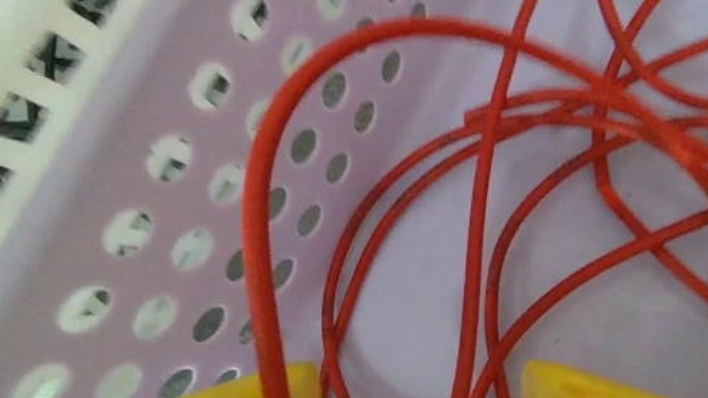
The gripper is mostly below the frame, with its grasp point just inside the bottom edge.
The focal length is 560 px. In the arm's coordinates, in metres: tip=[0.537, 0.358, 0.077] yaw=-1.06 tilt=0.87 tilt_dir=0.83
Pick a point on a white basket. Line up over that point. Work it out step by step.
White basket: pixel (173, 81)
Going straight down, the gripper lands at: (479, 387)
Gap right in the image ≈ -0.030 m
Gap up in the image ≈ 0.047 m
Image right, in the arm's axes = (cos(yaw), sin(yaw)) = (cos(-1.06), sin(-1.06)) = (0.489, -0.872)
Image up, in the arm's axes = (-sin(yaw), cos(yaw)) = (0.872, 0.489)
Move = gap right * image right + gap up * image up = -0.030 * (0.489, -0.872) + 0.047 * (0.872, 0.489) = (0.026, 0.049) m
New position = tip + move = (0.537, 0.358) + (0.026, 0.049) = (0.563, 0.407) m
Distance to move = sqrt(0.026^2 + 0.049^2) = 0.055 m
Lined up to begin with (within 0.02 m)? 0.055 >= 0.02, so no
